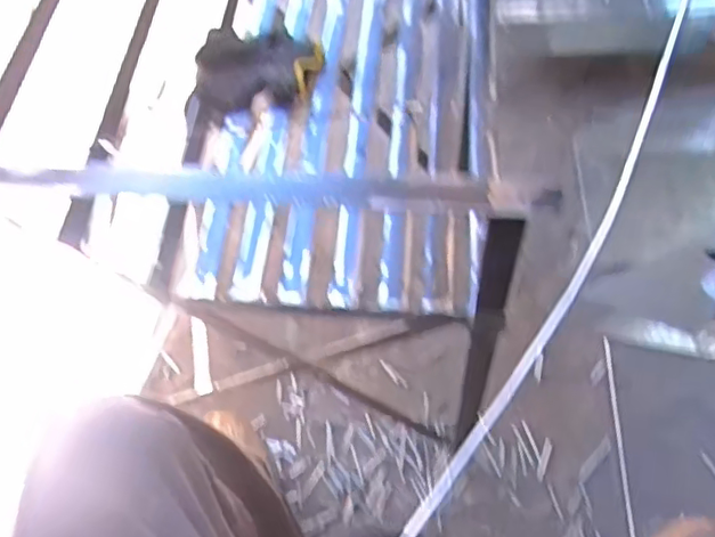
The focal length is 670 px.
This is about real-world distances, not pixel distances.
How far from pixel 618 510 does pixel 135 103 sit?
28.92 inches

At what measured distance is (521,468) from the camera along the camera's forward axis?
87.2cm

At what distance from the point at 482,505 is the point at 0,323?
0.682 m

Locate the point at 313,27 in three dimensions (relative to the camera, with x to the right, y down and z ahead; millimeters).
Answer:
(-47, -249, 697)

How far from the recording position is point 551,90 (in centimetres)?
116.2

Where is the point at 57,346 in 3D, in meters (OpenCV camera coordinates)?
(-0.421, 0.109, 0.905)

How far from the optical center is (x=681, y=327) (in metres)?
0.936

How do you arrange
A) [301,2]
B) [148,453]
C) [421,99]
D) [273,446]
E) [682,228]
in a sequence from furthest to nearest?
[682,228] > [273,446] > [301,2] > [421,99] > [148,453]

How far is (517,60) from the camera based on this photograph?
45.87 inches

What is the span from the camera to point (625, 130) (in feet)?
3.770

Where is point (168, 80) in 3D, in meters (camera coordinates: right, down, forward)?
(-0.179, -0.177, 0.622)

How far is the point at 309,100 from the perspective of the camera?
2.105 feet

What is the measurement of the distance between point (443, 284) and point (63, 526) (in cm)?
31.9

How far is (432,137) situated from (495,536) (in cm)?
51.2

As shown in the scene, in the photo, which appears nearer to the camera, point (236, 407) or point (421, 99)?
point (421, 99)

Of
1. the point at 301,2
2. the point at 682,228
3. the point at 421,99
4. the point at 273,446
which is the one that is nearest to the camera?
the point at 421,99

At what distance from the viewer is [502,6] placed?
114.3cm

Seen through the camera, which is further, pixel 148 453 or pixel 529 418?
pixel 529 418

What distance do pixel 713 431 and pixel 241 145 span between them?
708mm

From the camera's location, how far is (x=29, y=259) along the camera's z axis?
905 millimetres

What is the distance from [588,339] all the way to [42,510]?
78.3 centimetres

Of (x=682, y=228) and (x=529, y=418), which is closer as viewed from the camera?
(x=529, y=418)

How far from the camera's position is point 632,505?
0.848 m
